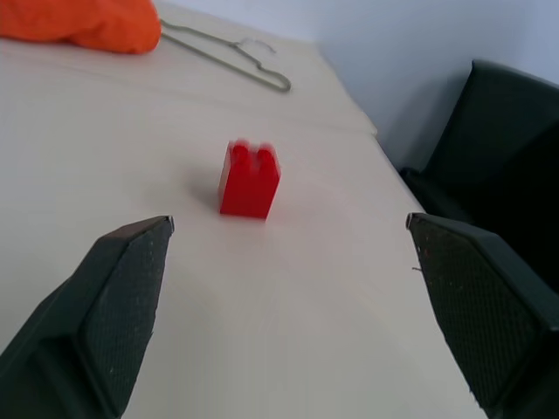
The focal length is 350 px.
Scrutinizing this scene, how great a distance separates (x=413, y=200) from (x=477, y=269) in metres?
0.28

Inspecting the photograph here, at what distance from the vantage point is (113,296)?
0.215ft

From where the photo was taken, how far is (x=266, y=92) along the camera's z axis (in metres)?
0.46

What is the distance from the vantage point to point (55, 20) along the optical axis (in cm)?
33.3

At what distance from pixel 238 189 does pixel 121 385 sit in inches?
6.47

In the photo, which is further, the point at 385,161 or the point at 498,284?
the point at 385,161

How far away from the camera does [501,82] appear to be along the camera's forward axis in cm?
78.2

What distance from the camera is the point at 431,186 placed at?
796mm

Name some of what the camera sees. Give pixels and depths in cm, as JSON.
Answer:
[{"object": "red cube", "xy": [249, 179], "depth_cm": 22.2}]

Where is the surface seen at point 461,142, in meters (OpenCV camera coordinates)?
(0.449, -0.159, 0.822)

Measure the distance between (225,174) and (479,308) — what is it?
18.1 cm

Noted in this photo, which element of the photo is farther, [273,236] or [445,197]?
[445,197]

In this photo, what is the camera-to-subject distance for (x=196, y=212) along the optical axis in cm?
23.4

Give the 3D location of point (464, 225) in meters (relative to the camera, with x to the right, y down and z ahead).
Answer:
(0.046, 0.004, 0.083)

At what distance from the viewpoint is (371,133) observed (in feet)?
1.48

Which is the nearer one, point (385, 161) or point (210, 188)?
point (210, 188)

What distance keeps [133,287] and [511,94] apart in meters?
0.95

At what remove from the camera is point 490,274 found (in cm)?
6.7
